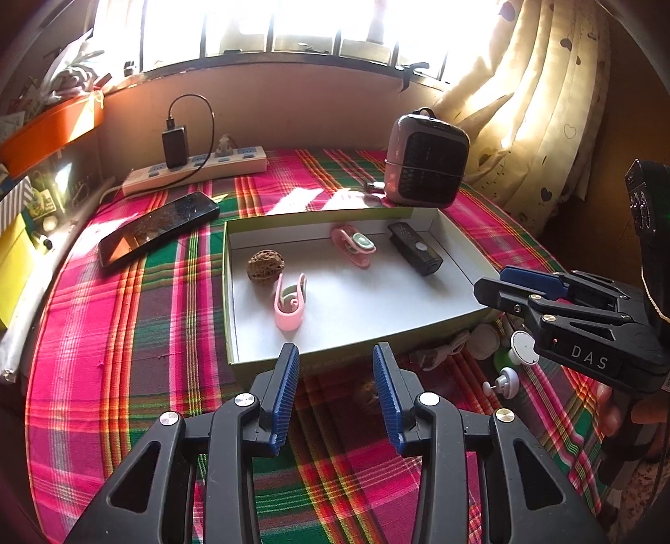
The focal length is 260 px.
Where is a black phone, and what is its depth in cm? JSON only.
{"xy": [138, 237], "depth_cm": 22.6}
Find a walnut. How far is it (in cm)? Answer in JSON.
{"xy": [264, 269], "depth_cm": 19.7}
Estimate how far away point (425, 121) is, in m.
0.267
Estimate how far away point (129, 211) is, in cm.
28.2
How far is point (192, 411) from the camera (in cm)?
13.5
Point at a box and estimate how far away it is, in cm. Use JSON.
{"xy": [354, 309], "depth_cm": 20.9}
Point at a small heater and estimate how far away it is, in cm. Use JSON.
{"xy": [426, 157], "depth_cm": 29.3}
